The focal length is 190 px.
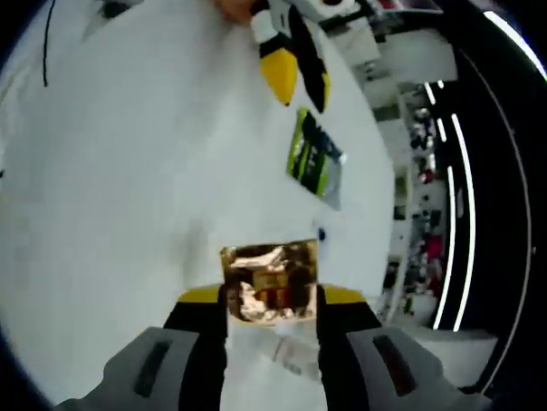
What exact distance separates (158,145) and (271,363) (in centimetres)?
31.9

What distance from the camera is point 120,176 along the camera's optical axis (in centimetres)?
11.0

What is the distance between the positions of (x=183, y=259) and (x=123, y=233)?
5.7 centimetres

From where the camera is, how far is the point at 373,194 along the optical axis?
551 millimetres

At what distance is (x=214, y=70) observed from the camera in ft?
0.53

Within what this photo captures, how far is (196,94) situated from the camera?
0.15 meters

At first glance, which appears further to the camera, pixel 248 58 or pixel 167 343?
pixel 248 58

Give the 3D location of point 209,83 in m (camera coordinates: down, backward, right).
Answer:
(-0.124, -0.160, -0.066)

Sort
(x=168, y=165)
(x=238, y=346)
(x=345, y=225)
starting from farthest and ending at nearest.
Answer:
(x=345, y=225) → (x=238, y=346) → (x=168, y=165)

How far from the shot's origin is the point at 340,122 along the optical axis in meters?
0.37

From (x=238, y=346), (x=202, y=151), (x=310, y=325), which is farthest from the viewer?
(x=310, y=325)

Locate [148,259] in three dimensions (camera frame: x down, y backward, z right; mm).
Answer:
(43, -125, -100)

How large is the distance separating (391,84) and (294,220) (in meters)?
3.33

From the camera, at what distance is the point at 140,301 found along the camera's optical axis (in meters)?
0.12

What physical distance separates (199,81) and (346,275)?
0.45 m

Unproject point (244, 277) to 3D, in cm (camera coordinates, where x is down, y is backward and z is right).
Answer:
(4.6, -11.6, -1.9)

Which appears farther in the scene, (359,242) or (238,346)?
(359,242)

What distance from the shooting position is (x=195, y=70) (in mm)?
146

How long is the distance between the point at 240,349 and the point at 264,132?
0.27 m

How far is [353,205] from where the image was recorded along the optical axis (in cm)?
41.5

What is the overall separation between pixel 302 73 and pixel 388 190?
77.6 cm

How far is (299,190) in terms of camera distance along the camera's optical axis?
10.34 inches

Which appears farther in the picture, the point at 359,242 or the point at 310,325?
the point at 359,242
